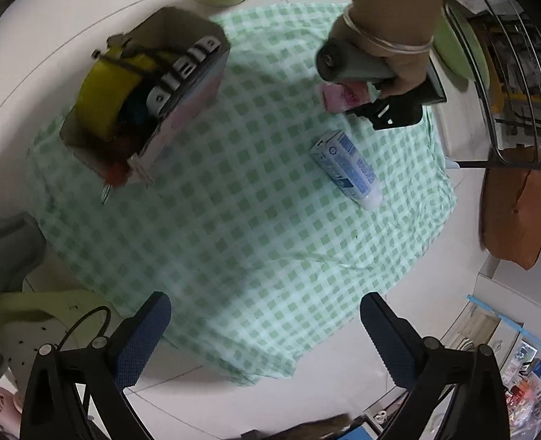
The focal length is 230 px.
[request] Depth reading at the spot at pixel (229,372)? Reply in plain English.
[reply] Roughly 32.7 cm from the viewpoint.
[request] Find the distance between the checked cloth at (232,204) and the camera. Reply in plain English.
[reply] 28.5 cm from the camera.
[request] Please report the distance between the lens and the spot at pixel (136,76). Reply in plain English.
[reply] About 12.6 cm.
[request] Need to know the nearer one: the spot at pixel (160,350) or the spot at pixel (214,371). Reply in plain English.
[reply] the spot at pixel (160,350)
